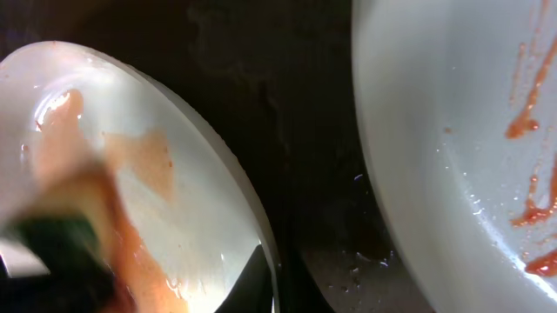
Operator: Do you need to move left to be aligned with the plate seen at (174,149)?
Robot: Yes
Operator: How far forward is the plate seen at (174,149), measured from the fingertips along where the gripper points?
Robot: About 2.7 cm, forward only.
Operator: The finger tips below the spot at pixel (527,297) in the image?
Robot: No.
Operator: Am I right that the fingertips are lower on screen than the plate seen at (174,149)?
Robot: Yes.
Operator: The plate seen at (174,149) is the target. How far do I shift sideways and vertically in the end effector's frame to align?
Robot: Move 3.9 cm to the left and 2.9 cm up.
